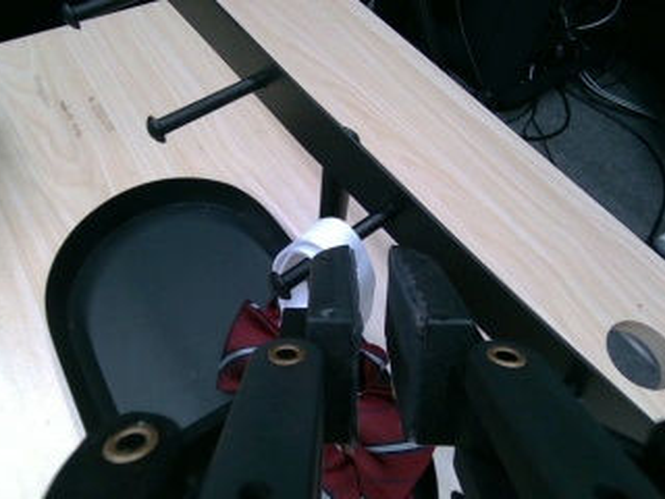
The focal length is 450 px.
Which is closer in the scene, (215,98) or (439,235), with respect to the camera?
(439,235)

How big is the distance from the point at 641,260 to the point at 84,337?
41.1cm

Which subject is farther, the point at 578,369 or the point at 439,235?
the point at 439,235

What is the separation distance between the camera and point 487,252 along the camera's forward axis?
0.35 m

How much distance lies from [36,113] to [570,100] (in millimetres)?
1588

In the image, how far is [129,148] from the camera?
0.38 metres

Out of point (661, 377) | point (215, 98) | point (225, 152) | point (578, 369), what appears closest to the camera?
point (578, 369)

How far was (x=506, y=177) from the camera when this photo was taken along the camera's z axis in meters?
0.39

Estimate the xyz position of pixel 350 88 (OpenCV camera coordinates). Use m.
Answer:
(0.017, -0.155, 0.436)

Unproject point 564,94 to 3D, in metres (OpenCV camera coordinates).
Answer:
(0.776, -0.519, 1.521)

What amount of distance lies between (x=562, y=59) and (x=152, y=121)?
1564 mm

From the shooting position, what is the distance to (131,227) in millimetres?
330

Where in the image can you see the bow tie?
(248, 335)

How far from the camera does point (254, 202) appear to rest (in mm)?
317

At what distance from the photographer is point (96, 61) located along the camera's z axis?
430 mm

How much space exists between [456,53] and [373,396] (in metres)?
1.35

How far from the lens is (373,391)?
229mm

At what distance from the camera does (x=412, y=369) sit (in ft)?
0.25
